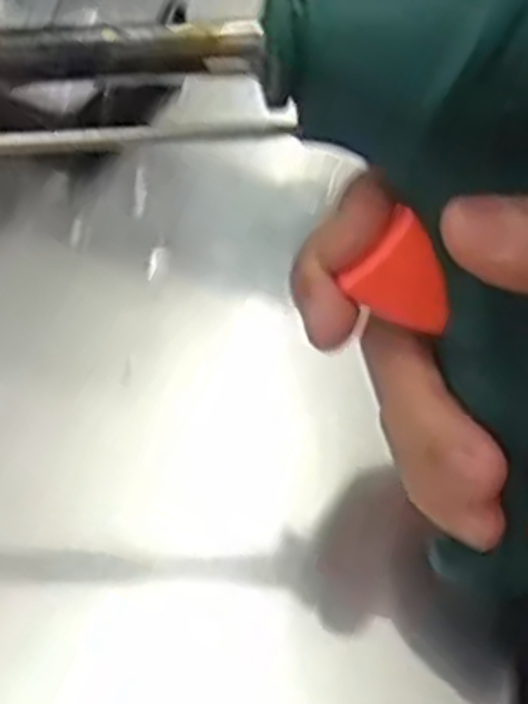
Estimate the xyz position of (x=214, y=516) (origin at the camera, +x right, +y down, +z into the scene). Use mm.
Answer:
(-20, 65, 454)

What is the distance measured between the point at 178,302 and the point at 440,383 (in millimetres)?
168

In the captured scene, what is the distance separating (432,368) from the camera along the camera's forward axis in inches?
10.41

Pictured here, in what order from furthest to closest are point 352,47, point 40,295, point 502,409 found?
point 40,295, point 502,409, point 352,47

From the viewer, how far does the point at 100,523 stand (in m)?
0.46

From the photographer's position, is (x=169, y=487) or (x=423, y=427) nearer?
(x=423, y=427)

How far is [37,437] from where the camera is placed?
440mm

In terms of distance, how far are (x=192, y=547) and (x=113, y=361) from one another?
8.7 centimetres

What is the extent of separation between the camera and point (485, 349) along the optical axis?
9.94 inches

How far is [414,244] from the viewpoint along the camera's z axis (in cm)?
25.4

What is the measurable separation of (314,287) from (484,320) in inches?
1.51

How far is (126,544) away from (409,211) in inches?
9.84

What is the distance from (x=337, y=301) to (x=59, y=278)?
18.0 cm

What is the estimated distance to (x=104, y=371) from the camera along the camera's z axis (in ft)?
1.41

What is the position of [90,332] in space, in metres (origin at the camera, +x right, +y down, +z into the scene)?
(-0.065, -0.008, 0.422)

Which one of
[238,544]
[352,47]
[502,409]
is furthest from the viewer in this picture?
[238,544]

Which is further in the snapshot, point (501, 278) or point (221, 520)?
point (221, 520)

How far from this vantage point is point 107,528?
45.7cm

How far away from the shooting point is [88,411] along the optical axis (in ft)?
1.43

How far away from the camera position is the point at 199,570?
464 mm

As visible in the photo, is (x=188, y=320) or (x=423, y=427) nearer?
(x=423, y=427)

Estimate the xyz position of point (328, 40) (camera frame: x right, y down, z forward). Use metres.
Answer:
(0.014, -0.066, 0.236)

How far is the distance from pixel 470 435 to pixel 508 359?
0.02 metres
